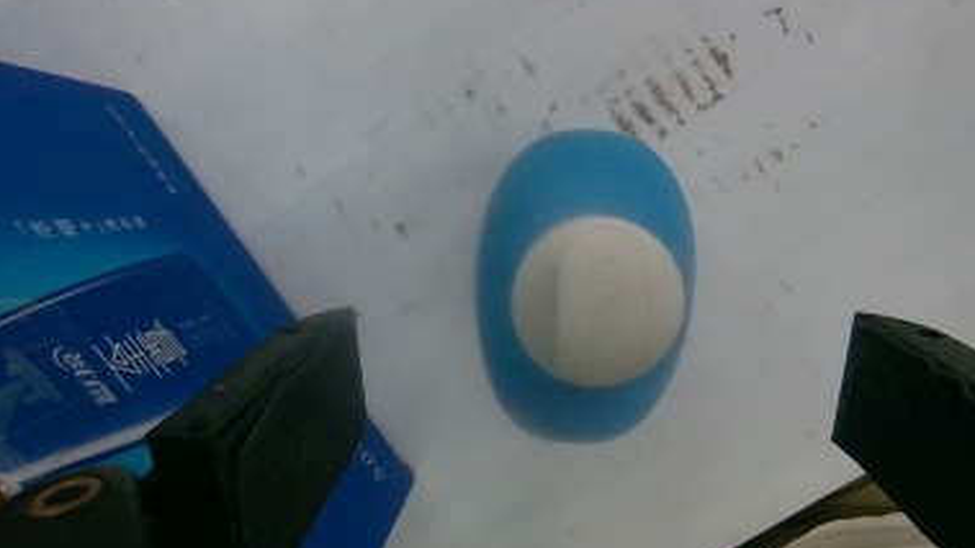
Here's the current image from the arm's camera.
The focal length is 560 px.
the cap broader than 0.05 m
Nope

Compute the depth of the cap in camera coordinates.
~0.100 m

